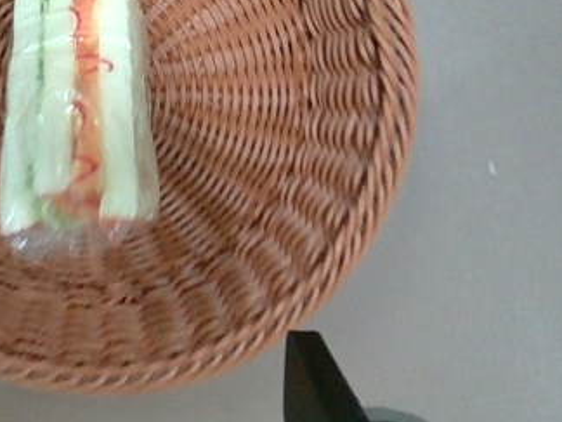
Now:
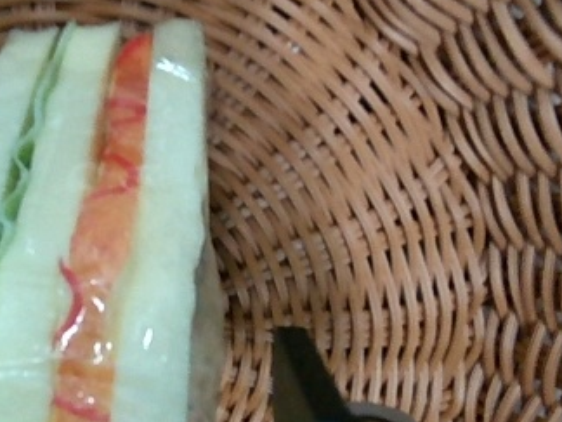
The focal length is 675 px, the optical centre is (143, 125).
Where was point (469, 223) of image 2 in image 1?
out of view
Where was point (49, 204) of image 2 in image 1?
out of view
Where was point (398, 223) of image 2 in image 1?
out of view
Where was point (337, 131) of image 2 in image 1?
out of view
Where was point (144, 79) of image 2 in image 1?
out of view
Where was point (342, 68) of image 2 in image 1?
out of view
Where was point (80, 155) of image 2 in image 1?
out of view
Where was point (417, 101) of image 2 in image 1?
out of view
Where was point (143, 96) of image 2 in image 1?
out of view
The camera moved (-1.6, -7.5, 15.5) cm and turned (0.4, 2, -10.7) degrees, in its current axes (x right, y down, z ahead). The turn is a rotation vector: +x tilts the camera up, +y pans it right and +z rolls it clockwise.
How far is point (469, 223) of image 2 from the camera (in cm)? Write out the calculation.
Match in image 1: out of view, so can't triangulate
Estimated depth ≈ 16.9 cm
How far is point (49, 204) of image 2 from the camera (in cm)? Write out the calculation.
Match in image 1: out of view, so can't triangulate
Estimated depth ≈ 12.4 cm
